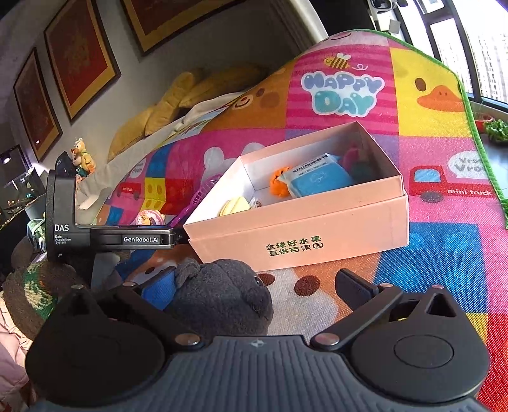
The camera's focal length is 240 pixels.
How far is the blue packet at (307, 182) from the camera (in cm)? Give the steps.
Physical size ≈ 6.3 cm
Edges: (288, 191), (342, 167)
Apparent size = √((342 − 288)² + (191 − 167)²) = 59 px
Distance from the camera = focal length × physical size ÷ apparent size = 240 × 6.3 ÷ 59 = 25.6 cm
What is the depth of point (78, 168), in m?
1.521
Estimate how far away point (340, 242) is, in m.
0.184
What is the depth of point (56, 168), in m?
1.548
